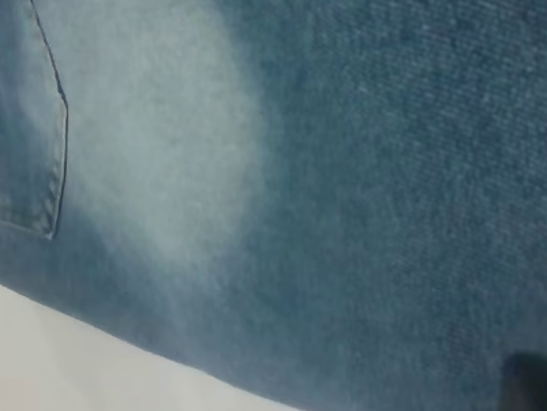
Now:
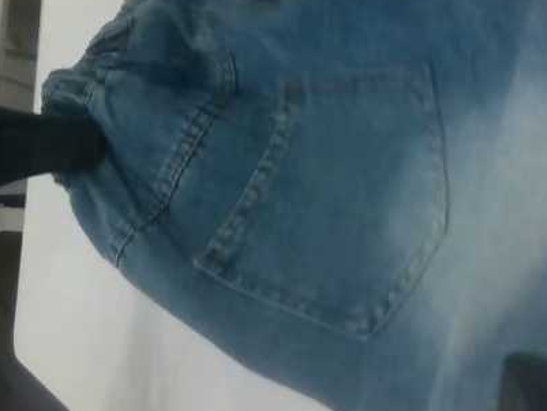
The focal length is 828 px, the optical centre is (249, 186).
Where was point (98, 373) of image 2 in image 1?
out of view
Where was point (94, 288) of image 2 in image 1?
out of view
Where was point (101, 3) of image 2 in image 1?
out of view
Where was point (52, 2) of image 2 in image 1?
out of view
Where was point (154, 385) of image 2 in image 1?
out of view
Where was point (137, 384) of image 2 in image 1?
out of view
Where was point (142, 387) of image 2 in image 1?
out of view
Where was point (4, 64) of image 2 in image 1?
out of view
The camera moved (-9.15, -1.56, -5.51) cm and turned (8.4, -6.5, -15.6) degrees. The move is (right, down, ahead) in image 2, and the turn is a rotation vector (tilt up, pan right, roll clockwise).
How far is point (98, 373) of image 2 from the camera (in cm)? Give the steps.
Match in image 1: out of view, so can't triangulate
Depth by eye ~ 63.1 cm
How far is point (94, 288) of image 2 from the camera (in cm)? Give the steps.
Match in image 1: out of view, so can't triangulate
Depth by eye ~ 65.3 cm
